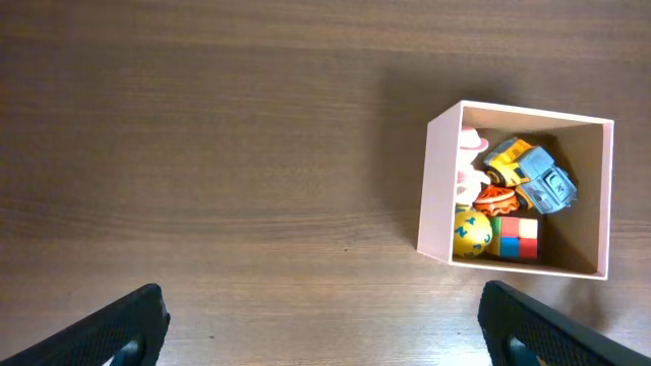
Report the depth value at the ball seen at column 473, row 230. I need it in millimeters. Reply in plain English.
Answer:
The estimated depth of the ball seen at column 473, row 230 from the camera is 406 millimetres.
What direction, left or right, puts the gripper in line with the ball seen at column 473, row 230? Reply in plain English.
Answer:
To line up with the ball seen at column 473, row 230, the gripper must shift right.
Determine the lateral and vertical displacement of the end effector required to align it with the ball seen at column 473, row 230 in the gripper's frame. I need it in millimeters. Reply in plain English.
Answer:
In the end effector's frame, pointing the fingers straight at the ball seen at column 473, row 230 calls for a shift of 181 millimetres right and 158 millimetres down.
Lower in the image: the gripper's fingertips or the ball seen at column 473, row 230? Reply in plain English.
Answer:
In the image, the gripper's fingertips appear lower than the ball seen at column 473, row 230.
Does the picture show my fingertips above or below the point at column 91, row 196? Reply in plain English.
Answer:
In the picture, the fingertips are below the point at column 91, row 196.
